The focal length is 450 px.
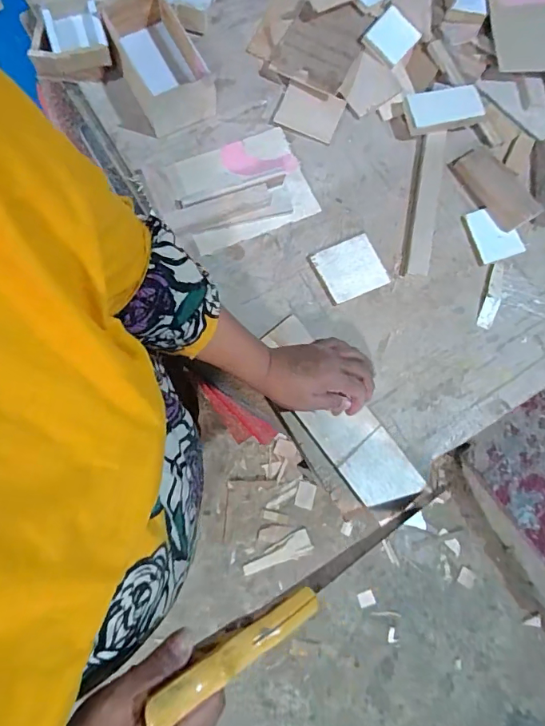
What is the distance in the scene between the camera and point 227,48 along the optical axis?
0.602 m

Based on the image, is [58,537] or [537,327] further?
[537,327]

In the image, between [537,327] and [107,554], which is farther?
[537,327]

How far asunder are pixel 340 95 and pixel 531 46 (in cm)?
33.4

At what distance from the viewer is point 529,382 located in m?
0.584

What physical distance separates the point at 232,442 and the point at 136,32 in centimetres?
95.8

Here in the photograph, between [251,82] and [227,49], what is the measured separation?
0.062m

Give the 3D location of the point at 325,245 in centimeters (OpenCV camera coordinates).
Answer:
(6.9, -15.8, 57.6)

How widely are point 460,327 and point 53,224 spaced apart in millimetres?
515

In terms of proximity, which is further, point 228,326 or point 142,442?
point 228,326

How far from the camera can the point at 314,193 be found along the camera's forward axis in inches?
23.00

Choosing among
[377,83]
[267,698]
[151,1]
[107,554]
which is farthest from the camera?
[267,698]

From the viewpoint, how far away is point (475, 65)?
635 mm

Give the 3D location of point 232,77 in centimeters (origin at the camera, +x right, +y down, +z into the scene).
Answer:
(-5.7, -41.3, 60.4)

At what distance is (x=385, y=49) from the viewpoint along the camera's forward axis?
1.924 feet

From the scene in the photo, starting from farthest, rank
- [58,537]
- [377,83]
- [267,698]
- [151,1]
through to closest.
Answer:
[267,698], [377,83], [151,1], [58,537]

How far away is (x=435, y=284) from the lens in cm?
58.6

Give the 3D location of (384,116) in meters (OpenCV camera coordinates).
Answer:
(0.158, -0.353, 0.609)

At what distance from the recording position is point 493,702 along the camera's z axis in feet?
3.750

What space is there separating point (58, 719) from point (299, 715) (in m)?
1.105

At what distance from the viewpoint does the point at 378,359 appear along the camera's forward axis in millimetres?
561

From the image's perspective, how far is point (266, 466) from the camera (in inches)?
47.93

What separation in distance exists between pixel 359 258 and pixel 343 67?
27.4 cm
